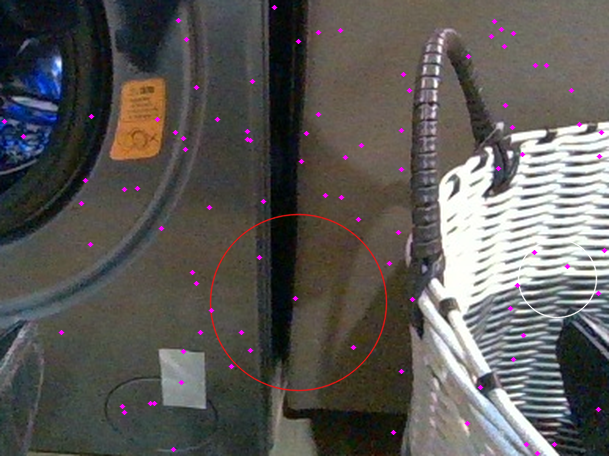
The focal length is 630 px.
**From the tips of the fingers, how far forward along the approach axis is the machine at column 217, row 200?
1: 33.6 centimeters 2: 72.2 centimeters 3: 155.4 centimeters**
1

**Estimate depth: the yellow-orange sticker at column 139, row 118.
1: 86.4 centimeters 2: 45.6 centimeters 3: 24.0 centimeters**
2

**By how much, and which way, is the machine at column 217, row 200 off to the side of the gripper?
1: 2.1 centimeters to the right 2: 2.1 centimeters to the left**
2

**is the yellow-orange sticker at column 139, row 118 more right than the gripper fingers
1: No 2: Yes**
1

